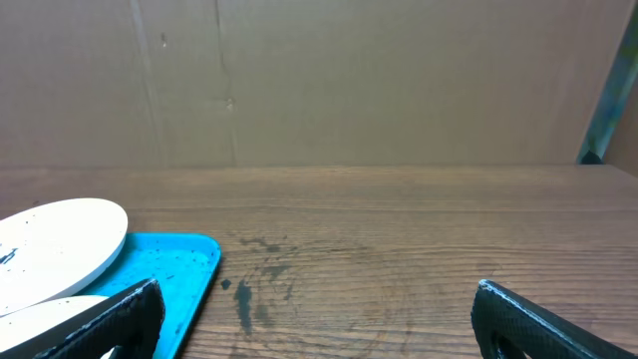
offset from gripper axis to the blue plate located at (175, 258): 16.9 centimeters left and 17.5 centimeters down
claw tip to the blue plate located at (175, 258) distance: 33.9 centimeters
